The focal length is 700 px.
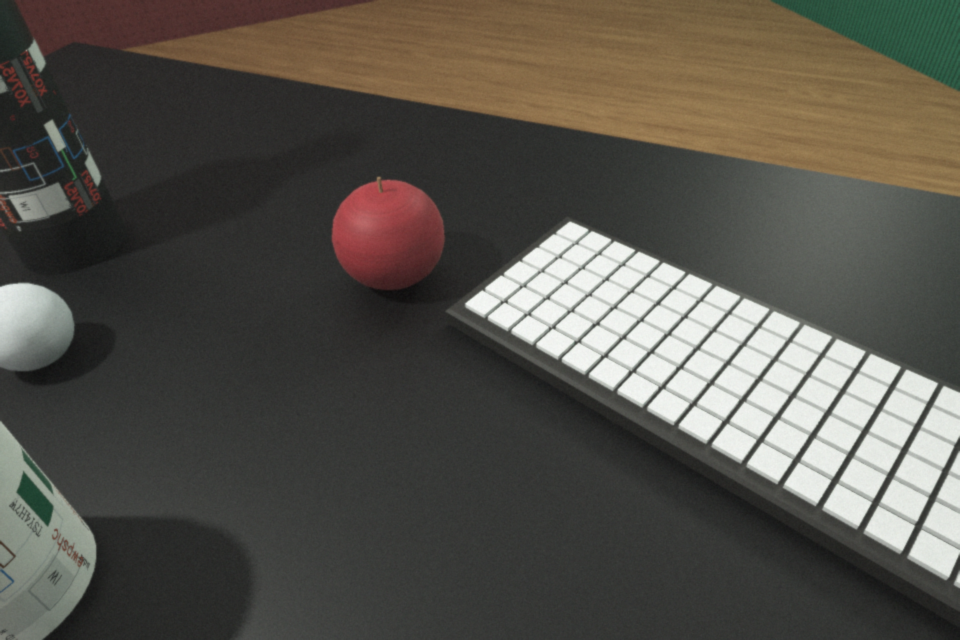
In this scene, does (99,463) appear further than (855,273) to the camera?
No

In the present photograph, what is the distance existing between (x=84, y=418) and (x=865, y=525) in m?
0.423

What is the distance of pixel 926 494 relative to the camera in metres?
0.334

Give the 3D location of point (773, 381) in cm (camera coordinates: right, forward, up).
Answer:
(16.1, 38.7, -3.4)

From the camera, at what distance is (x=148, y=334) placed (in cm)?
46.6

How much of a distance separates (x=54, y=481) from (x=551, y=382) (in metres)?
0.280

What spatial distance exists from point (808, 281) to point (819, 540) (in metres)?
0.199

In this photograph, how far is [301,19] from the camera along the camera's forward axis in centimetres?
327.0

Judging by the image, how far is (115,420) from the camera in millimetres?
414

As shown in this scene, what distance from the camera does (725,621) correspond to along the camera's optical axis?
1.020ft

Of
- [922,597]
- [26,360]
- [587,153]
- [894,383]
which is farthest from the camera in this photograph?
[587,153]

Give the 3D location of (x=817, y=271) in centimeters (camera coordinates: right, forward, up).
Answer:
(22.8, 47.6, 3.3)

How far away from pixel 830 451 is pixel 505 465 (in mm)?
164

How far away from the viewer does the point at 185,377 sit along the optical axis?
1.431ft

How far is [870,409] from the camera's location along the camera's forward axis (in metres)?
0.369

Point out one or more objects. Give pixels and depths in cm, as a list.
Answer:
- ball (32, 327): 41.7 cm

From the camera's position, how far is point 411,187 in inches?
18.19

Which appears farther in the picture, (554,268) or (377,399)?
(554,268)
